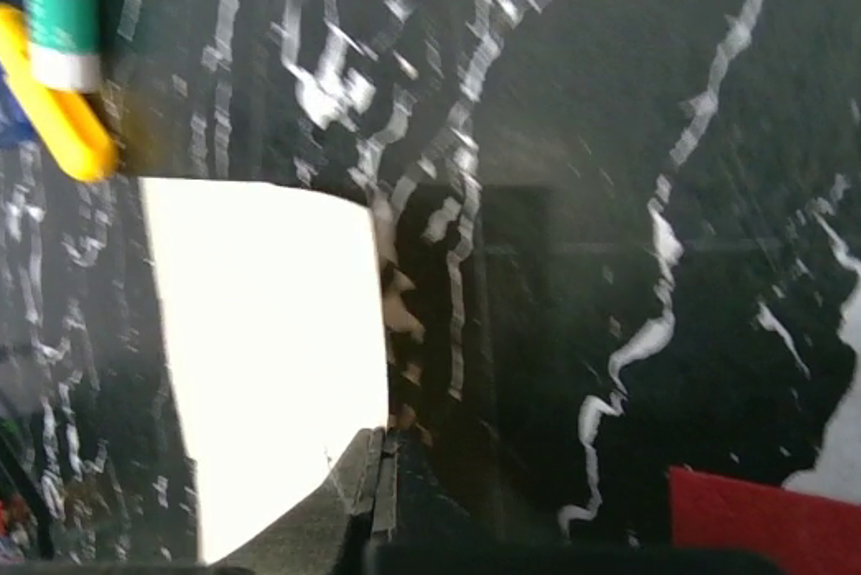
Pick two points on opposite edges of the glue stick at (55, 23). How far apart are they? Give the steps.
Actual size ≈ 2.1 cm
Edge pixels: (28, 25), (95, 22)
Size in pixels = √((95 - 28)² + (25 - 22)²) = 67 px
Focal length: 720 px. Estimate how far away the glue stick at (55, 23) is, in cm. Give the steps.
Distance = focal length × actual size / size in pixels = 720 × 2.1 / 67 = 22.6 cm
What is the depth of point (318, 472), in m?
0.20
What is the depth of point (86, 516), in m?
0.39
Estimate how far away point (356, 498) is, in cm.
10.1
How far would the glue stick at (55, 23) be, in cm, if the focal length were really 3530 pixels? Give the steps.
Distance = focal length × actual size / size in pixels = 3530 × 2.1 / 67 = 110.6 cm
